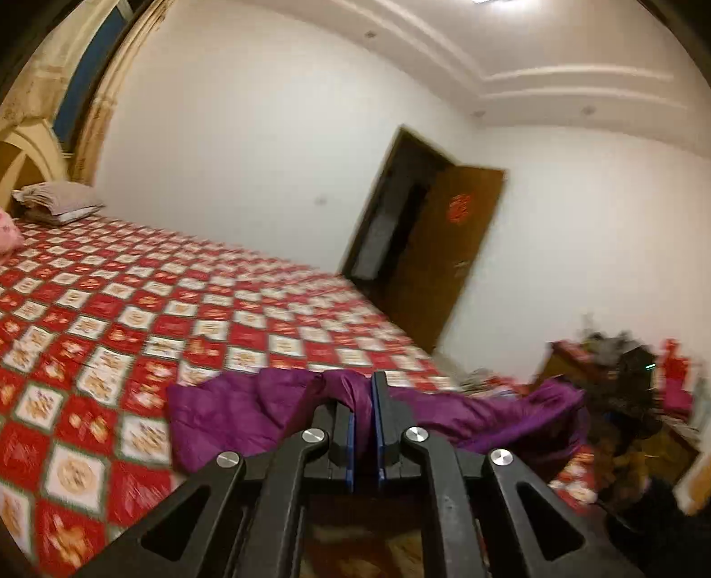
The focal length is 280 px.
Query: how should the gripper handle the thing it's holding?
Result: keep a gentle but firm grip on the fabric and move it slowly so it doesn't snag or slip.
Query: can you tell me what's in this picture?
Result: a gripper is holding a purple piece of clothing over a bed with a red and white checked cover, in a white-walled room with an open brown door and a cluttered surface off to the right.
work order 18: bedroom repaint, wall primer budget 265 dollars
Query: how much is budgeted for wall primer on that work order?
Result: the wall primer budget is 265 dollars.
Query: Going by depth from the camera, is the purple jacket at pixel column 230, row 412 the nearer one relative to the bed at pixel column 131, row 285? True or false?
Result: true
Query: What is the direct line distance between the bed at pixel column 131, row 285 and the purple jacket at pixel column 230, row 412?
Result: approx. 21.5 inches
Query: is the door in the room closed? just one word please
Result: no
Query: What is the distance between the camera and pixel column 334, row 441?
Result: approx. 2.8 inches
Query: closer one? pixel column 147, row 254 / pixel column 408, row 139
Result: pixel column 147, row 254
